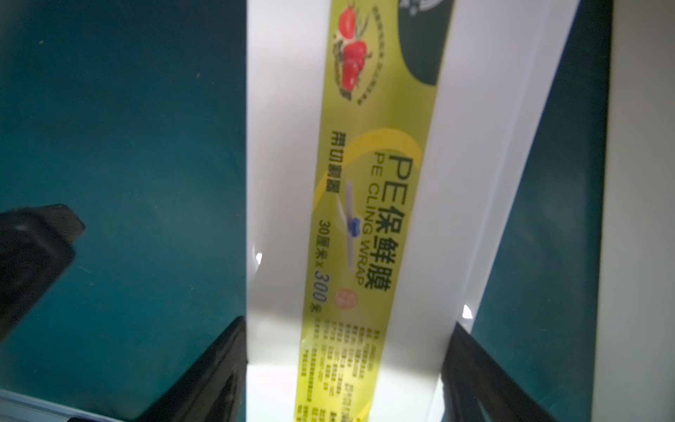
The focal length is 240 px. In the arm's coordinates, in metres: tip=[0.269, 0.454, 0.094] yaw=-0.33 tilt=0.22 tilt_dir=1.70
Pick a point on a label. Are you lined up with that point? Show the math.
Label: pixel (385, 36)
Going straight down, the gripper lands at: (338, 336)
Gap right in the image ~ 0.013 m
Gap up in the image ~ 0.095 m
Image right, in the arm's axes = (cos(yaw), sin(yaw)) = (cos(-0.33), sin(-0.33)) = (0.946, -0.324)
Image up, in the arm's axes = (-sin(yaw), cos(yaw)) = (0.324, 0.946)
Move = gap right * image right + gap up * image up = 0.013 * (0.946, -0.324) + 0.095 * (0.324, 0.946) = (0.043, 0.086) m
New position = tip + move = (0.269, 0.454) + (0.043, 0.086) = (0.312, 0.540) m
Length of the move = sqrt(0.043**2 + 0.086**2) = 0.096 m
Lined up (within 0.02 m)? 0.096 >= 0.02, so no
